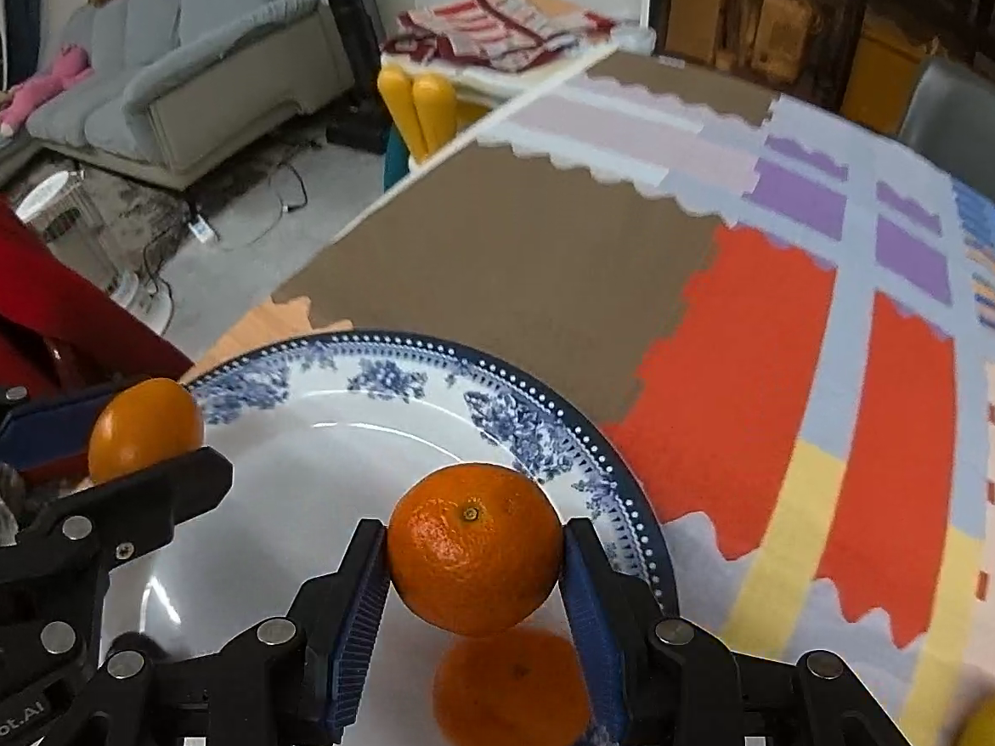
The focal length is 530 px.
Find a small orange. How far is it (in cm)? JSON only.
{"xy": [472, 537], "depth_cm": 10.1}
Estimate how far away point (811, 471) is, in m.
0.168
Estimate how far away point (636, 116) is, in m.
0.325
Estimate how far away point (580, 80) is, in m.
0.369
